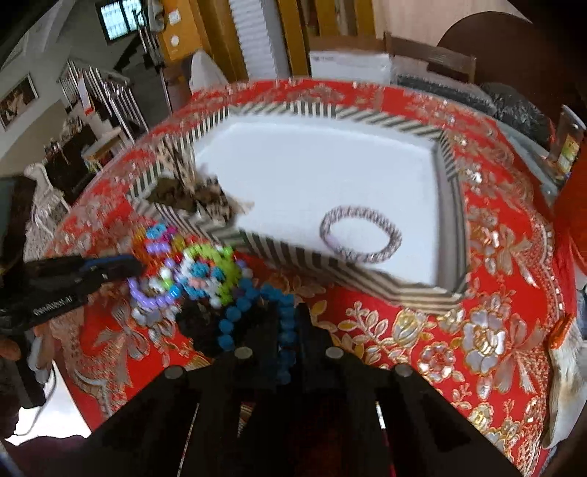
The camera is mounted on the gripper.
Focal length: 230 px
Query: What is the depth value of the spot at (146, 174)?
Result: 9.1 inches
Query: Estimate the camera's range to the spot at (177, 353).
Result: 5.6 inches
Query: How far does the camera sit from the spot at (297, 226)?
Result: 7.4 inches
Query: Determine the additional camera distance of the spot at (436, 123) over the spot at (416, 151).
Result: 2.1 inches
Query: What's the depth of the spot at (312, 270) in this frame?
Result: 5.9 inches
Query: please estimate depth for the spot at (423, 250)
Result: 6.1 inches
Query: how far away is the spot at (297, 226) from the spot at (436, 123)
Result: 13.5 inches
